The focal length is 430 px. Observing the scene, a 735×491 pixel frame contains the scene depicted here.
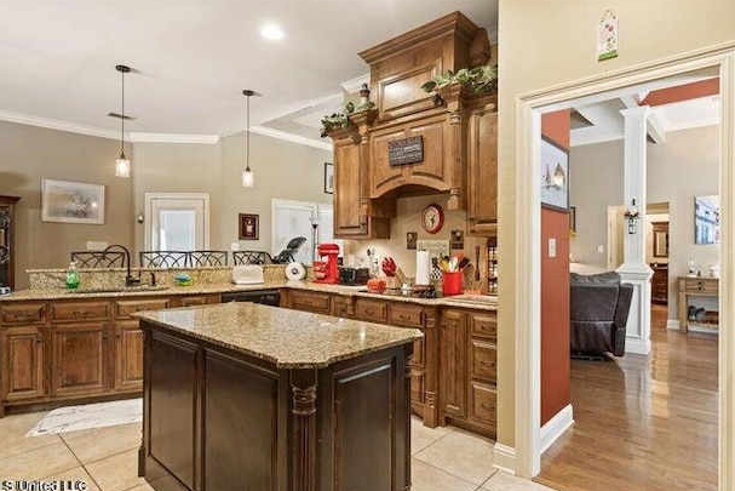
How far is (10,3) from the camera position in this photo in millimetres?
3165

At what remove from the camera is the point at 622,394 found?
376 centimetres

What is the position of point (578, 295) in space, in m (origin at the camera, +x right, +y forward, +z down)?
(2.34, 4.77, 0.55)

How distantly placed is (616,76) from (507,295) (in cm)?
126

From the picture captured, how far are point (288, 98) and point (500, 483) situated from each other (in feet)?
14.9

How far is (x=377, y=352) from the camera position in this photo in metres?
1.71

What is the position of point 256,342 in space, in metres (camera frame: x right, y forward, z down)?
(-0.44, 1.69, 0.38)

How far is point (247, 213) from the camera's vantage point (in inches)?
283

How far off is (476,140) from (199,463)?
271cm

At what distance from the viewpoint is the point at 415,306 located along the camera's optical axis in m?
3.15

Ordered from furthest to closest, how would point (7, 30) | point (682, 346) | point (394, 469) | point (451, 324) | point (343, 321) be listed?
point (682, 346)
point (7, 30)
point (451, 324)
point (343, 321)
point (394, 469)

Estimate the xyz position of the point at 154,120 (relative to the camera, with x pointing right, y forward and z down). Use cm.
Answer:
(-304, 614, -178)

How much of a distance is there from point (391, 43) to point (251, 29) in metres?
1.17

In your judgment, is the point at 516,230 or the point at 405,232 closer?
the point at 516,230

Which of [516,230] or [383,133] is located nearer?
[516,230]

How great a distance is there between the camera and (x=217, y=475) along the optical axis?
1.81 m

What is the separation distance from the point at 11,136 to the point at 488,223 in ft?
20.9

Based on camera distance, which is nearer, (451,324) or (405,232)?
(451,324)

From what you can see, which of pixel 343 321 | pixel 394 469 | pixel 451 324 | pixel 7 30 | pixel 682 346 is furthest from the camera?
pixel 682 346

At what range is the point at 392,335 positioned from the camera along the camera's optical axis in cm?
184

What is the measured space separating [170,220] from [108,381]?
12.9ft

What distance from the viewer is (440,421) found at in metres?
3.12

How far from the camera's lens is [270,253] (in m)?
7.41
